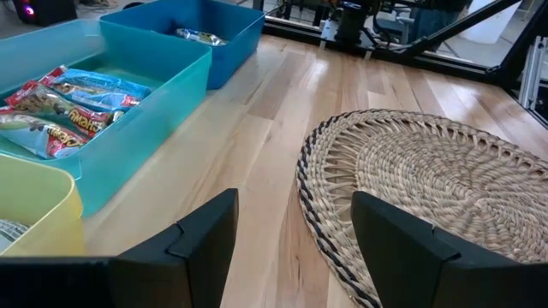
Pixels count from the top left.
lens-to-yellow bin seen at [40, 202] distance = 17 centimeters
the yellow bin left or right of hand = left
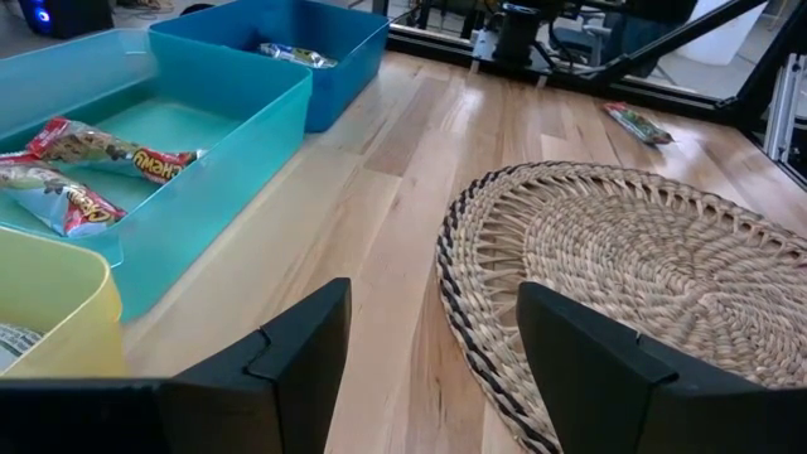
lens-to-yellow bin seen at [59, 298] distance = 17 centimeters
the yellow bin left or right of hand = left
